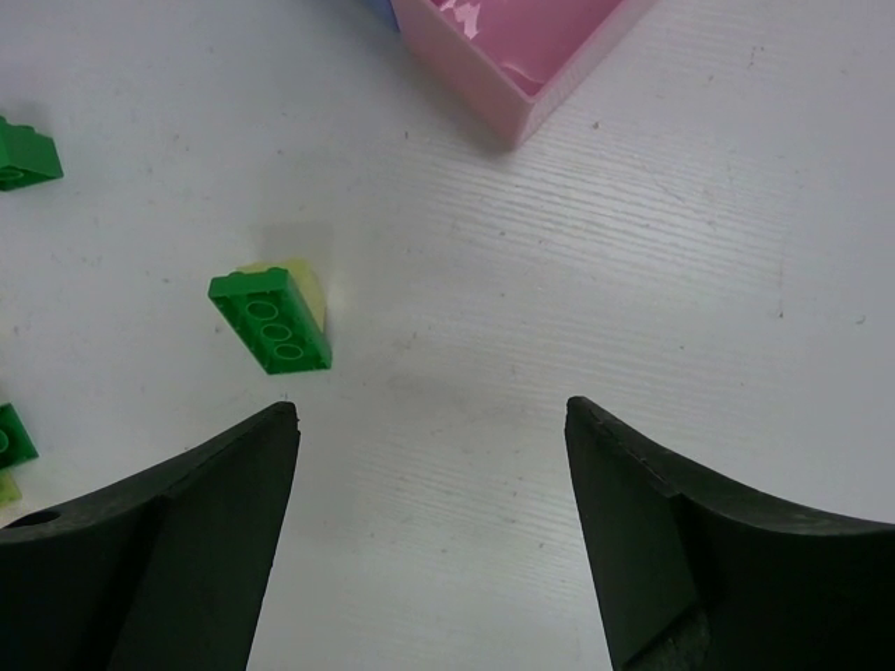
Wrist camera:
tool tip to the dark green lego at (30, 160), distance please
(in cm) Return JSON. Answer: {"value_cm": 23.3}
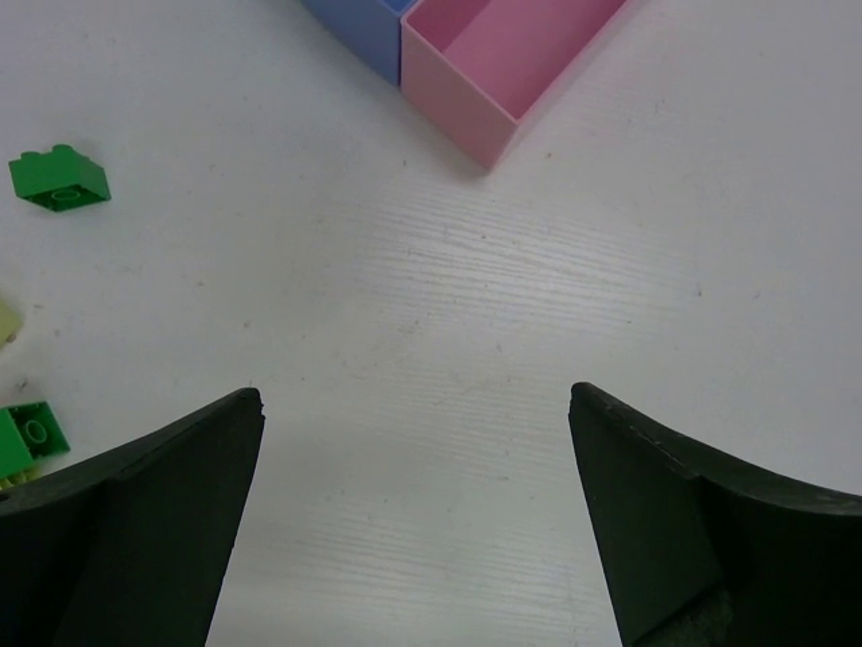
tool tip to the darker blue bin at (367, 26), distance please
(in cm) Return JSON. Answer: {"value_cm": 21.5}
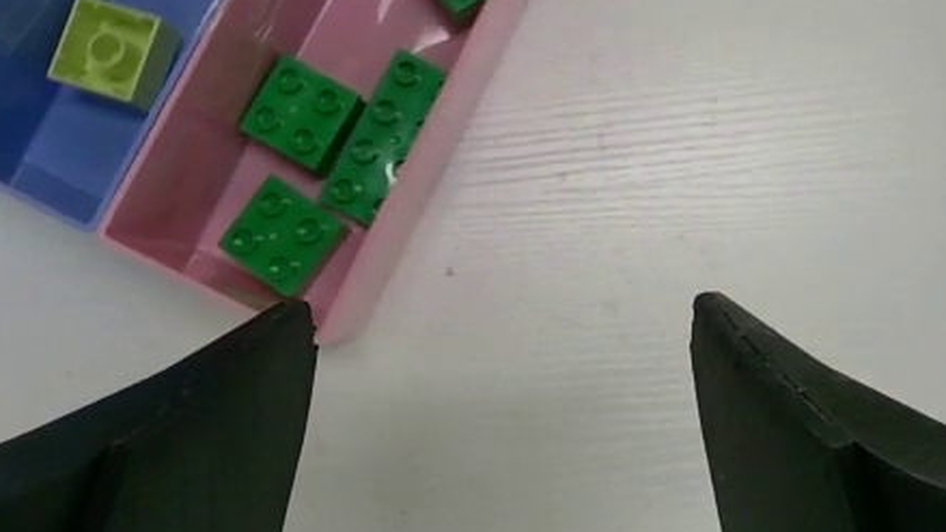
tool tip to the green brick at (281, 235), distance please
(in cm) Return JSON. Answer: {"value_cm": 16.6}
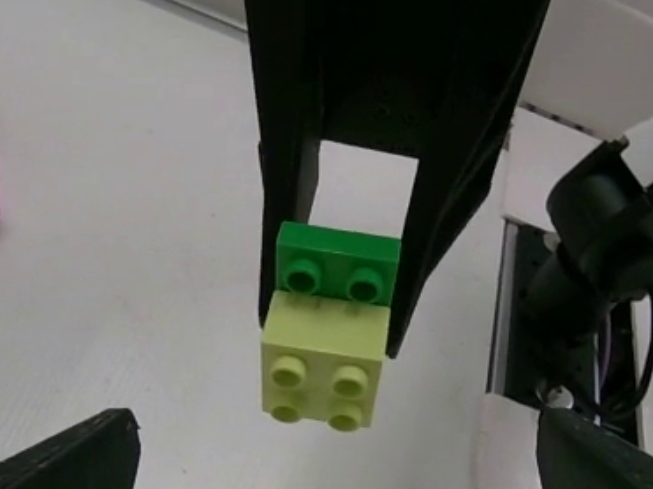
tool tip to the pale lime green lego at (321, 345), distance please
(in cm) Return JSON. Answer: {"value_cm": 3.1}
